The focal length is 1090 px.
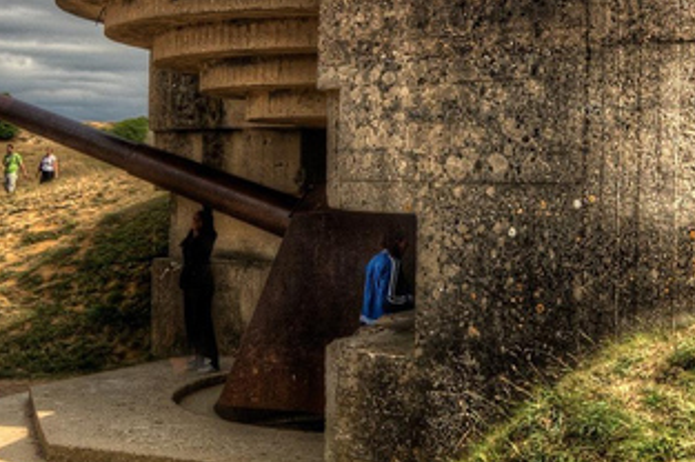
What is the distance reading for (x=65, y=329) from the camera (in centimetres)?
1143

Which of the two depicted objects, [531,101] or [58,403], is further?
[58,403]

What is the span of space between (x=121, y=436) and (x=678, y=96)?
406 centimetres

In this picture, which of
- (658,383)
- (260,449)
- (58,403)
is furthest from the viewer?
(58,403)

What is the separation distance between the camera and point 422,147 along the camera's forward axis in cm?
490

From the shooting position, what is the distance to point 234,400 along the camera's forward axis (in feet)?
22.9

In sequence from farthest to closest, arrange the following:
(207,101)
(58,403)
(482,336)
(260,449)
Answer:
(207,101) > (58,403) > (260,449) > (482,336)

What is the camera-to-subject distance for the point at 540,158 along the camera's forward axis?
460 cm

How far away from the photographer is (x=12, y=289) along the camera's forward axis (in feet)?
42.3

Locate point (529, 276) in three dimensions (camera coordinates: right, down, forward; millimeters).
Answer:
(770, 188, 4644)

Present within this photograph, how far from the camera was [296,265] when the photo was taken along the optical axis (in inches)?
278

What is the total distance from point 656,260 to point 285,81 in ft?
13.2

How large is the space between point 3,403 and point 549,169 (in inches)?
210

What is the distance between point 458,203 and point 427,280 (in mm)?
381

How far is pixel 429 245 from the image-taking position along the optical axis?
492 centimetres

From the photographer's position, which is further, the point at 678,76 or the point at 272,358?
the point at 272,358

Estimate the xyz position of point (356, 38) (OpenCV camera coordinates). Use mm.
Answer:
(42, -907, 5095)

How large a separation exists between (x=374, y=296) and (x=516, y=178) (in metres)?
1.46

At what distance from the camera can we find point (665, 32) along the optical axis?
4.30 metres

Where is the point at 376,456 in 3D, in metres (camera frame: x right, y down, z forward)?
(0.13, 1.00, 5.01)

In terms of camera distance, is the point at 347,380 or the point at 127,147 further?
the point at 127,147

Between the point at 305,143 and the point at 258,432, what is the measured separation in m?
3.12

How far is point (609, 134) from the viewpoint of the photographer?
14.5 ft
